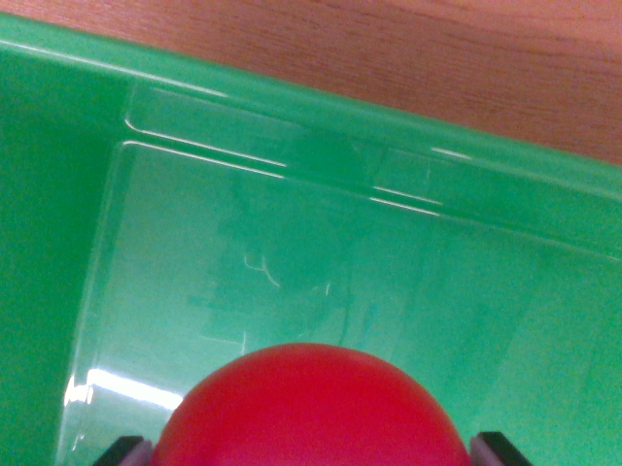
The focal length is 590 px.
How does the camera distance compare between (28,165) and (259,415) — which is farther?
(28,165)

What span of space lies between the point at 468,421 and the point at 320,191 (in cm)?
16.1

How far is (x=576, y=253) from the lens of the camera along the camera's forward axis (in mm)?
339

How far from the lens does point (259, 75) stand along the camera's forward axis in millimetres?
197

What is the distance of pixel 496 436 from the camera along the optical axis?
139mm

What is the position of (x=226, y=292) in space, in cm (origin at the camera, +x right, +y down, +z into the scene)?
(-5.0, 3.0, 33.6)

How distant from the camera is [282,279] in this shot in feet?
1.10

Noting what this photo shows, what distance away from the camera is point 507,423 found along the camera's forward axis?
1.154 ft

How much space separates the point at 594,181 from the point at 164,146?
21.6cm

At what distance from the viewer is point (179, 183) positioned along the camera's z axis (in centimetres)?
32.7

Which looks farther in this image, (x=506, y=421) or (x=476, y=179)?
(x=506, y=421)

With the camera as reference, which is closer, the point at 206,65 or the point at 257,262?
the point at 206,65

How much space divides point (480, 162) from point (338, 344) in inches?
6.71

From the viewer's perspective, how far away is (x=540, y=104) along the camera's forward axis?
1.078 feet

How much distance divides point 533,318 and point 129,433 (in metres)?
0.24

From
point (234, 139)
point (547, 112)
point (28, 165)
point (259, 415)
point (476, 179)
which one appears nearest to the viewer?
point (259, 415)

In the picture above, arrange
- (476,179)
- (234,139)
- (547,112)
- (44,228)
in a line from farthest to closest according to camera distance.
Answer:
(547,112) > (234,139) > (44,228) > (476,179)

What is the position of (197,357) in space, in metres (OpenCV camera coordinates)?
(-0.067, 0.067, 0.340)

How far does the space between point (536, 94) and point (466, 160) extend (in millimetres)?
154

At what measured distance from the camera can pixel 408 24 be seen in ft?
1.05

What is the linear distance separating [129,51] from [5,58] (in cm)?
4.2

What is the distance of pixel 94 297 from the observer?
333mm

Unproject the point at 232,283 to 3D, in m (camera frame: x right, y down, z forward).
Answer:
(-0.047, 0.025, 0.335)
